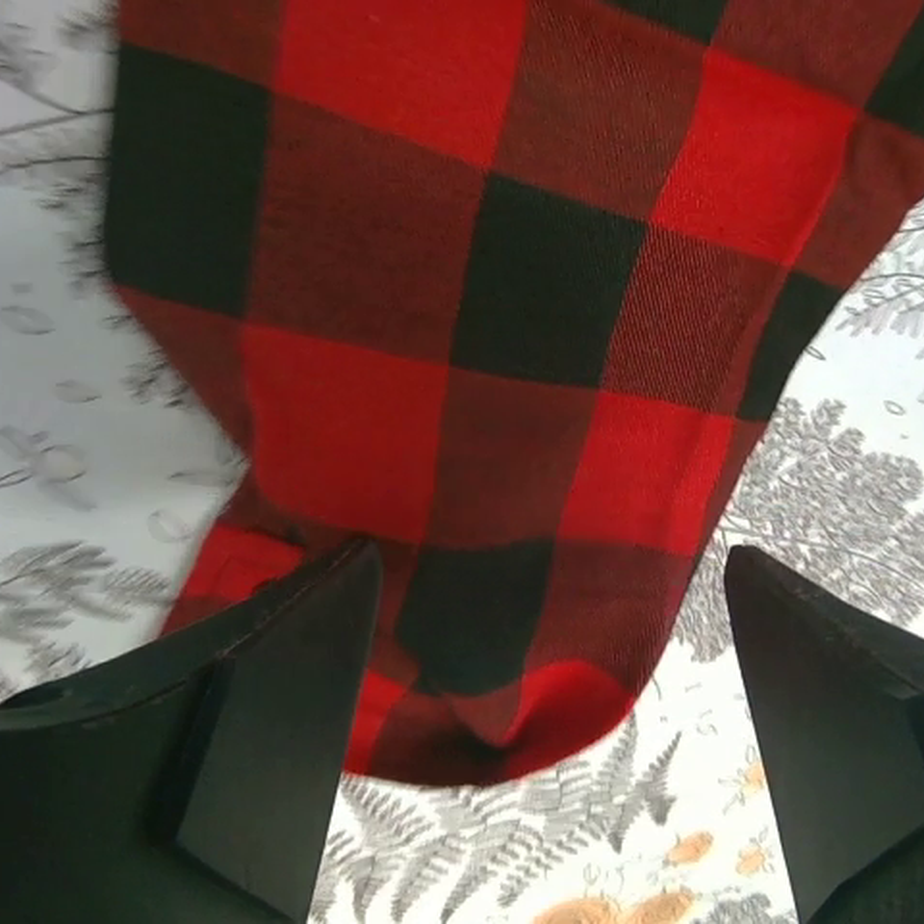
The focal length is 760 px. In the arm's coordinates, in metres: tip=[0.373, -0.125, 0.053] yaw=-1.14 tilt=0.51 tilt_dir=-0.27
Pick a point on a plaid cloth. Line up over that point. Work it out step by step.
Plaid cloth: pixel (491, 264)
Where the gripper would land: (510, 494)
Error right in the image ≈ -0.002 m
Error up in the image ≈ 0.051 m
Image right, in the arm's axes = (cos(yaw), sin(yaw)) = (cos(-1.14), sin(-1.14)) = (0.418, -0.909)
Image up, in the arm's axes = (-sin(yaw), cos(yaw)) = (0.909, 0.418)
Move = error right × image right + error up × image up = -0.002 × (0.418, -0.909) + 0.051 × (0.909, 0.418) = (0.046, 0.023) m
Target = tip + move = (0.373, -0.125) + (0.046, 0.023) = (0.419, -0.102) m
Length of the move = √(0.046² + 0.023²) = 0.051 m
Lined up before moving (within 0.02 m)? 0.051 ≥ 0.02, so no
